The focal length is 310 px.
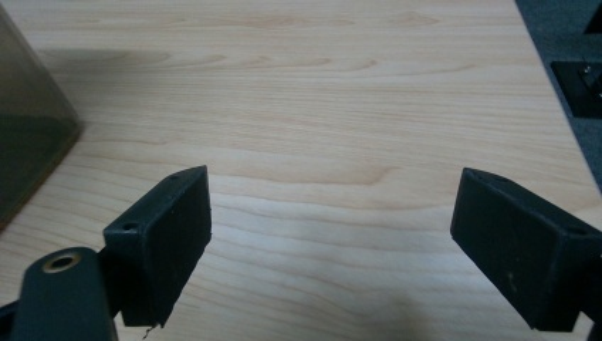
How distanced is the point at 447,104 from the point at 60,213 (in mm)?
227

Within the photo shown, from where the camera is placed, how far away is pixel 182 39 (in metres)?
0.271

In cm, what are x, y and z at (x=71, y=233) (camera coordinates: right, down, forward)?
(-11.5, 3.2, 15.4)

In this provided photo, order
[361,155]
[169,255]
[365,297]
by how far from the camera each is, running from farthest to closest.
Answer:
[361,155] > [365,297] > [169,255]

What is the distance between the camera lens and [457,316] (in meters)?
0.114

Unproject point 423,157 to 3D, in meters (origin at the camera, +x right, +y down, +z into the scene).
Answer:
(0.065, -0.007, 0.162)

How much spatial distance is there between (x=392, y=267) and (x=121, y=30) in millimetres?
323

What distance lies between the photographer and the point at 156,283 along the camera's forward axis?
0.066 m

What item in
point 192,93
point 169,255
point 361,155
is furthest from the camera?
point 192,93

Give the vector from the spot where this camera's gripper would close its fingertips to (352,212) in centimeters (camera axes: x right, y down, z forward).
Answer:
(1.6, 1.3, 3.3)

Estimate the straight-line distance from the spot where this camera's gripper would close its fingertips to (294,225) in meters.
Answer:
0.040

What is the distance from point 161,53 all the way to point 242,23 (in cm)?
7.6

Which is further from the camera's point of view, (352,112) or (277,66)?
(277,66)

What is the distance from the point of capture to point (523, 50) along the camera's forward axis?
0.211 m

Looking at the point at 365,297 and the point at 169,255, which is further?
the point at 365,297

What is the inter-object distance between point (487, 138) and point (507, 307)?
0.088 metres

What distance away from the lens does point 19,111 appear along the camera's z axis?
0.167 m

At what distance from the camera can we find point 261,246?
5.50 inches

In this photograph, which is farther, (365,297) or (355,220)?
(355,220)

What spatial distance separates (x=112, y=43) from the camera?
0.922 feet

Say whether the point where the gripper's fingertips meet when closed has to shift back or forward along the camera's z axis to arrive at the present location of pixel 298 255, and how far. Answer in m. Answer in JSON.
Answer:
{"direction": "forward", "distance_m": 0.023}

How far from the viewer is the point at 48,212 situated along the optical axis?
16.4 cm

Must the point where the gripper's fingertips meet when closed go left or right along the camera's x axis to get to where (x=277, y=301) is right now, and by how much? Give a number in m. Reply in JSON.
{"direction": "left", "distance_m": 0.018}

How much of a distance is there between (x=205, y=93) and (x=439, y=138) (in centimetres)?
15.6

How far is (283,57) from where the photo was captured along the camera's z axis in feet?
0.773

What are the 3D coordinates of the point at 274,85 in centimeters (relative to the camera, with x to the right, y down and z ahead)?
(-1.8, -5.8, 21.3)

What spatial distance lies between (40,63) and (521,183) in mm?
267
